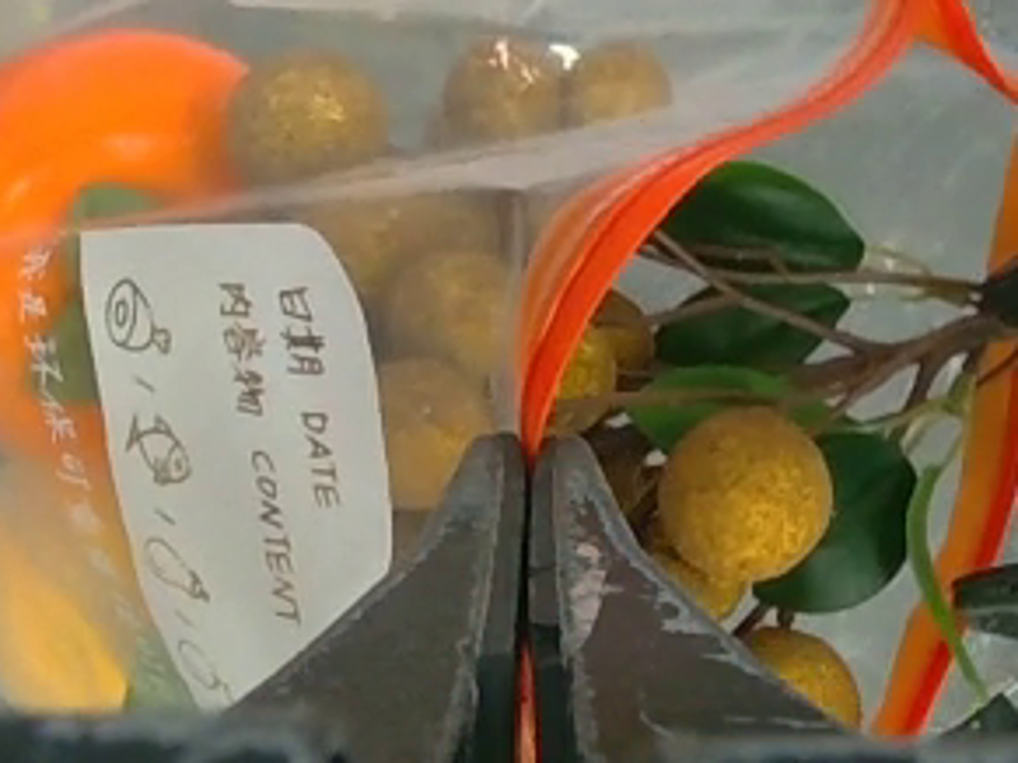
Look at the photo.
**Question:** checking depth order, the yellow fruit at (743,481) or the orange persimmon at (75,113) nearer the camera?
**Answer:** yellow fruit

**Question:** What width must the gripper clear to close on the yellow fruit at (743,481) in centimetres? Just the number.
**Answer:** 2.8

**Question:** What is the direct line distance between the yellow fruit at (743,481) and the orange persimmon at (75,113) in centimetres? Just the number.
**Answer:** 13.3

